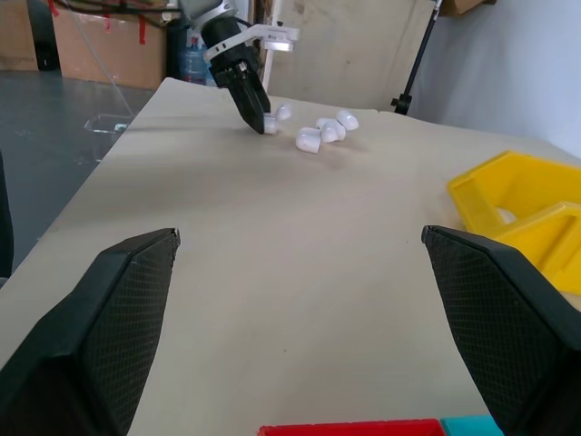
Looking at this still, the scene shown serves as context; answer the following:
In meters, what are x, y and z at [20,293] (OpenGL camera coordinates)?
(-0.155, -0.045, -0.206)

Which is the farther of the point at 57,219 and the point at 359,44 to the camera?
the point at 359,44

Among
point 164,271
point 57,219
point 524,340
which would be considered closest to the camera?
point 524,340

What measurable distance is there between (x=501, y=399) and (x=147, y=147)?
41.1 centimetres

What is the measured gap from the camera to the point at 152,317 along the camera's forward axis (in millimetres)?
81

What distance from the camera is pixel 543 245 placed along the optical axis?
28.8 centimetres

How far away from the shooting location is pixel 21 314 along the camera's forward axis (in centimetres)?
19.4

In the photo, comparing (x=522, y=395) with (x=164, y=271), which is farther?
(x=164, y=271)

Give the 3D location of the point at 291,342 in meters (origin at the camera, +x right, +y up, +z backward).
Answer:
(0.003, -0.075, -0.212)

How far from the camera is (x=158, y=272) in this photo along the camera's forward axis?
8.6 cm

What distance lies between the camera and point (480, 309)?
7.4 centimetres

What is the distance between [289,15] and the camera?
0.959 metres

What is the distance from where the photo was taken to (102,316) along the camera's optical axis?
2.36 inches

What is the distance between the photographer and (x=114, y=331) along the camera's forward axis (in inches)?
2.49

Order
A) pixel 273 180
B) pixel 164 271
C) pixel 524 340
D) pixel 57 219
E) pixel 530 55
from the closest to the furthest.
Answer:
pixel 524 340 → pixel 164 271 → pixel 57 219 → pixel 273 180 → pixel 530 55

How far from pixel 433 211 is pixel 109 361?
0.397 m

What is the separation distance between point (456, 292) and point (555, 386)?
1.14 inches

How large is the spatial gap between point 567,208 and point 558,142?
67.5 centimetres

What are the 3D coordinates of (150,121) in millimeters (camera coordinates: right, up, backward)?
(-182, 127, -477)

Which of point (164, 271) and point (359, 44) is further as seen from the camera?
point (359, 44)

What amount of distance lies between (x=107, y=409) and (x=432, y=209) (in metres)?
0.400

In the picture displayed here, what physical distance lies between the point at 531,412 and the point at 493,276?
0.024 metres

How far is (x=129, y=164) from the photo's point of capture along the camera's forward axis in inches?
14.50
